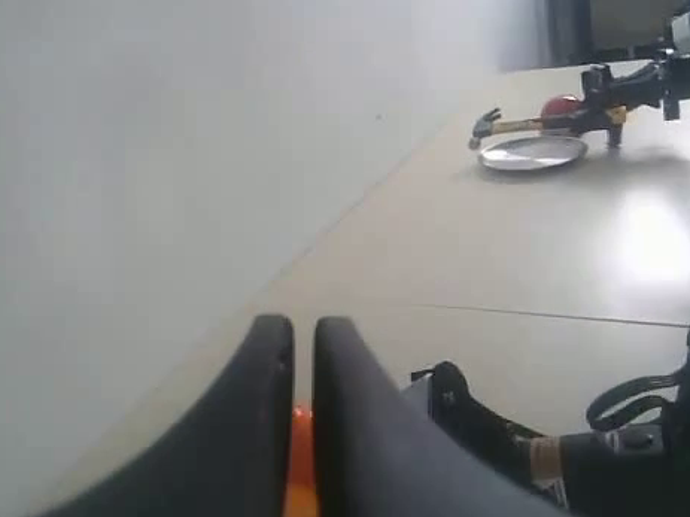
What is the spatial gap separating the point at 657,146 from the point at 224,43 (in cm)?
78.5

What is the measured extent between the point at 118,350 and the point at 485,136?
90.1 cm

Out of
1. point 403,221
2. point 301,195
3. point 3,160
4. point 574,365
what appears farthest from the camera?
point 403,221

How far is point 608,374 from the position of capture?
74.3 cm

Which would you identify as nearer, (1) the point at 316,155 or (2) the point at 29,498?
(2) the point at 29,498

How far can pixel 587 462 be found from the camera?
378mm

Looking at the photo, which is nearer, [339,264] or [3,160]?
[3,160]

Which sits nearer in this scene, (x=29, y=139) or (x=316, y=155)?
(x=29, y=139)

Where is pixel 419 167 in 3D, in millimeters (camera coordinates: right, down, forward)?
(143, -175, 1406)

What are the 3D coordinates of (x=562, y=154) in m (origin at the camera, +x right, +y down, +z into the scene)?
(0.372, -0.180, 1.268)

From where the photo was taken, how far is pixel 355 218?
4.050 ft

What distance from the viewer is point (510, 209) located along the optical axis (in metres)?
1.14

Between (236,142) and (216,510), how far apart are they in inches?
33.68

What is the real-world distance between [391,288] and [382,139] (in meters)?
0.33

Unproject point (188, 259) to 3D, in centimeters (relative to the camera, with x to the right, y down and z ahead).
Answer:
(-18.3, 0.2, 85.4)

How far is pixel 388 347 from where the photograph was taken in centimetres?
86.0

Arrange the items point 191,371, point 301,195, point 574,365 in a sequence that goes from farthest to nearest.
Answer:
point 301,195, point 191,371, point 574,365

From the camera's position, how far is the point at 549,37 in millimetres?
1931

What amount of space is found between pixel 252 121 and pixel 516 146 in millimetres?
626

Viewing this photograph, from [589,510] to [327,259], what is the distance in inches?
29.75

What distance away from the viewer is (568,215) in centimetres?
108.7

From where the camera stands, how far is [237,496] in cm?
6.6

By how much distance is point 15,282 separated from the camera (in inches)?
26.13
